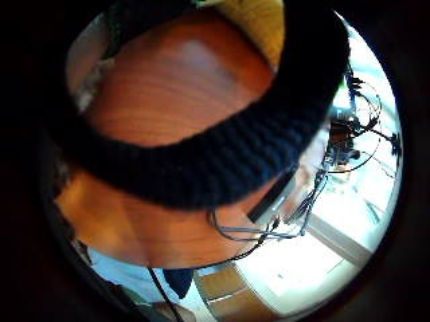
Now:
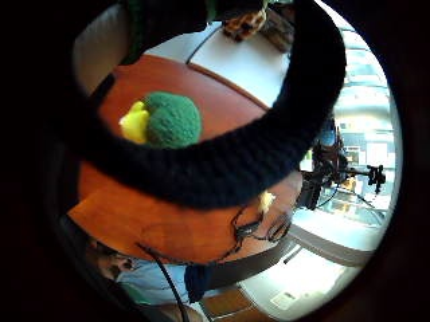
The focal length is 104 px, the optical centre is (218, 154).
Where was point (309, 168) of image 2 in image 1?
[342, 105]
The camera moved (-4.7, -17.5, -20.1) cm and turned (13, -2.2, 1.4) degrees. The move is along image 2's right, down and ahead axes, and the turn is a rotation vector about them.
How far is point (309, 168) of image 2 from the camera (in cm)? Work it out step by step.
Same point in image 1: (342, 105)
Lens distortion: too large to triangulate
Depth by eye ≈ 35.7 cm
